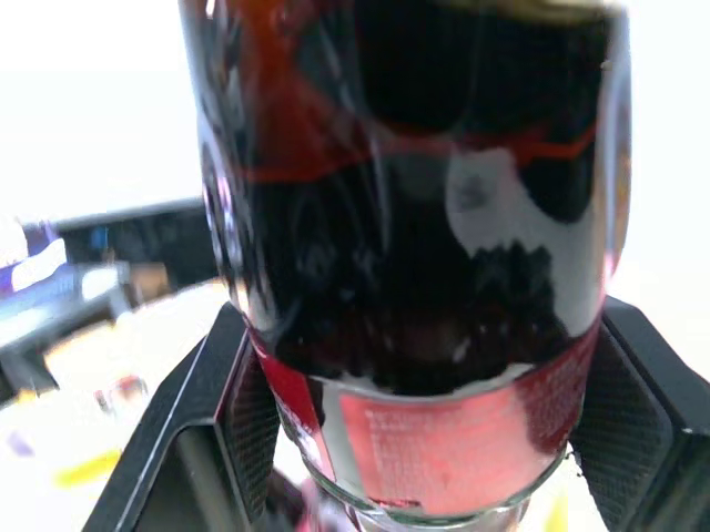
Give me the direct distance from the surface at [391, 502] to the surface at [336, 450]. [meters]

0.011

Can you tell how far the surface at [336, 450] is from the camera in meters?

0.061

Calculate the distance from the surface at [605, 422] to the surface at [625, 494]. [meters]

0.010

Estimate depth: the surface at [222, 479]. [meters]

0.061

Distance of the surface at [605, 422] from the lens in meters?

0.066

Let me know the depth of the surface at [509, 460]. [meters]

0.062

